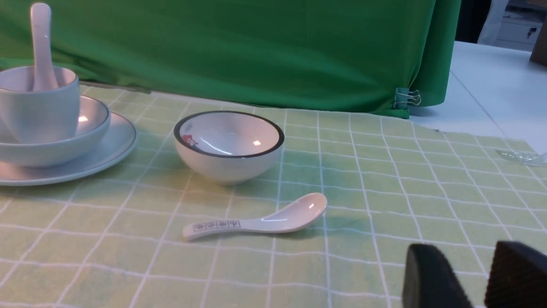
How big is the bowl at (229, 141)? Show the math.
Real span ≈ 9.7 cm
Edge pixels: (176, 147), (282, 147)
Apparent span = 282 − 176 = 106 px
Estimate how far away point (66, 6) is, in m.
0.594
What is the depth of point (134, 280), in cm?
30.4
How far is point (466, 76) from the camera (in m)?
0.875
